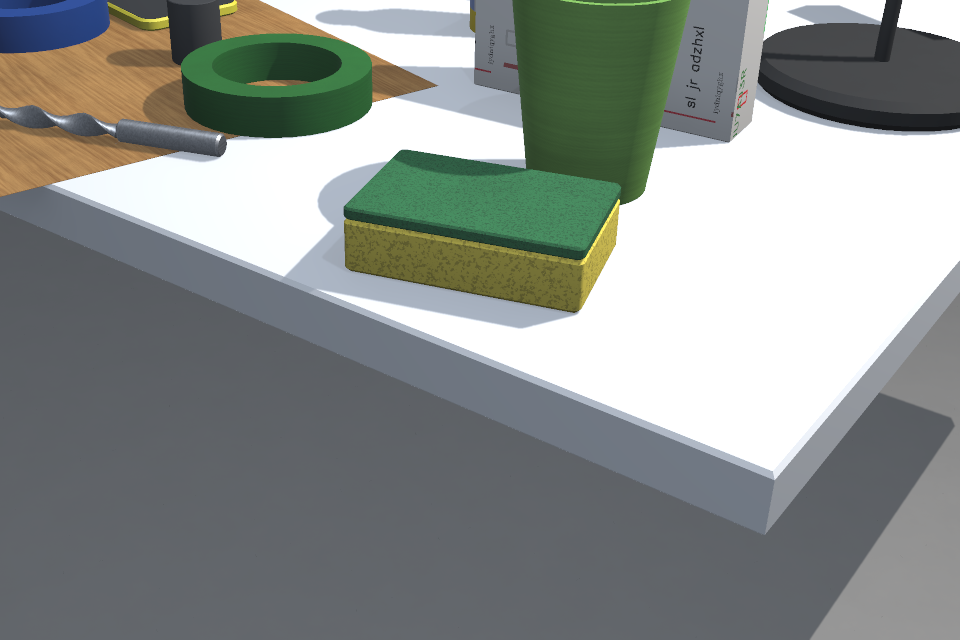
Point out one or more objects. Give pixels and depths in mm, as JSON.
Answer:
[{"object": "sponge", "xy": [483, 229], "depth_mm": 563}]

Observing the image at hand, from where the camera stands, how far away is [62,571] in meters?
1.526

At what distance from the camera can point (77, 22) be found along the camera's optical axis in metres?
0.847

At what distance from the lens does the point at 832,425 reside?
0.518 metres

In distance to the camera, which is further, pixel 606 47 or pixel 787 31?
pixel 787 31

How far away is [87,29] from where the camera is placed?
85.6 centimetres

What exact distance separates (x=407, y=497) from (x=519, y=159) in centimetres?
101.1

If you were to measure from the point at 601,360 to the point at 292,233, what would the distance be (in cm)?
17.8

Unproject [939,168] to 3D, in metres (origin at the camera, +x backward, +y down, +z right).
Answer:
(-0.717, -0.084, 0.255)

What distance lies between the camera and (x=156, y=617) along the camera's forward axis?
1465mm

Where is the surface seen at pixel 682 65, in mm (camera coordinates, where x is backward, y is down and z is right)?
(-733, -144, 115)

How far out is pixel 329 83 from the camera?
0.736 meters

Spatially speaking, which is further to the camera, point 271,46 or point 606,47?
point 271,46

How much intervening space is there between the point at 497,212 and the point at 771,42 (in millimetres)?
347

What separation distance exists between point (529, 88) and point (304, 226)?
0.428 feet

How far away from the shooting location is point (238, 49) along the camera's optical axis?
0.785 m

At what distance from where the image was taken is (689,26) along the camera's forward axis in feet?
2.366

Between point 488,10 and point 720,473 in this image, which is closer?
point 720,473
